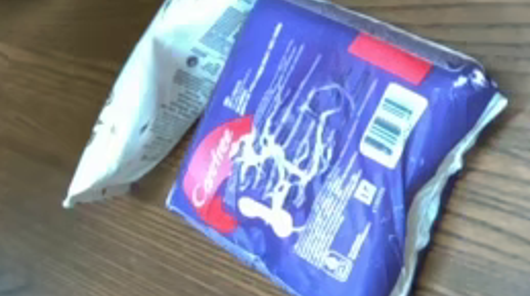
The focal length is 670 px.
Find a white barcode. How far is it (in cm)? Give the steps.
Pixel: (400, 113)
Edges: (374, 160), (410, 90)
Size in pixels = sqrt((410 - 374)^2 + (160 - 90)^2) = 79 px
True size: about 3.4 cm
Depth = focal length * true size / size in pixels = 670 * 3.4 / 79 = 28.8 cm
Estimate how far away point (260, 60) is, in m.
0.325
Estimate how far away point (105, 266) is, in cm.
43.2
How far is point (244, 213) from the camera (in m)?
0.310
